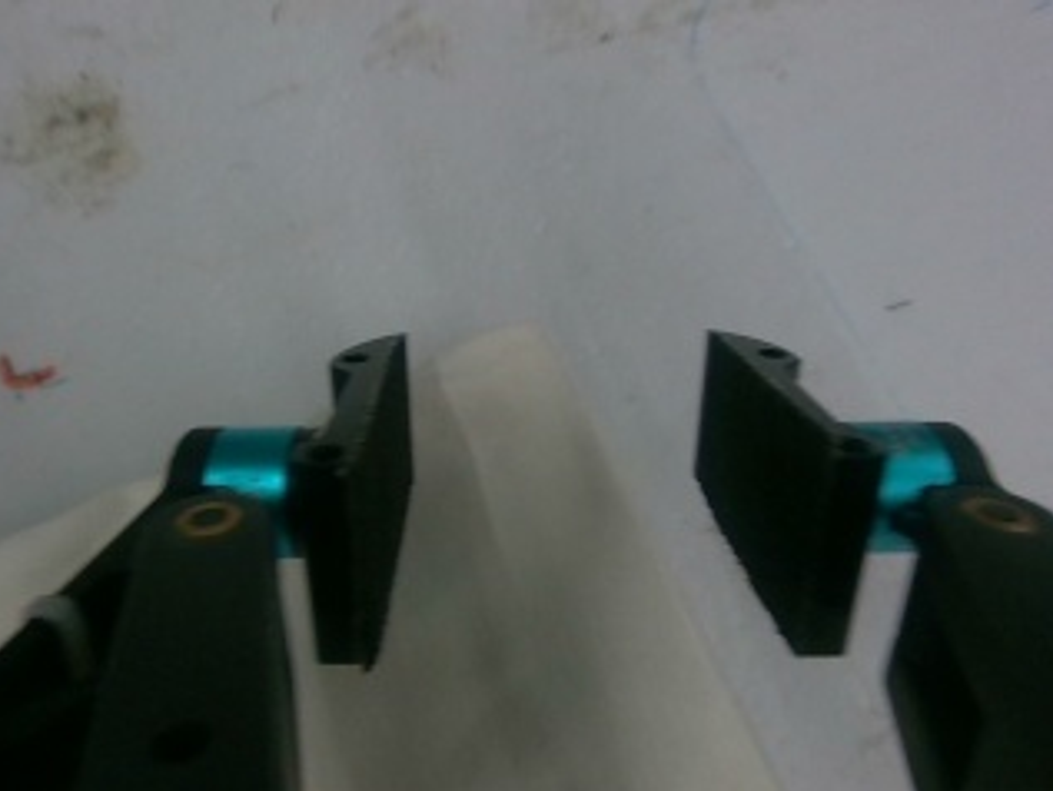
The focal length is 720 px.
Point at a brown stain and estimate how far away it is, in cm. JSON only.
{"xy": [74, 124], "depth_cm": 15.1}
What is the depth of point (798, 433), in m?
0.080
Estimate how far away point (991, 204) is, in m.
0.155
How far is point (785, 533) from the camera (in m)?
0.083
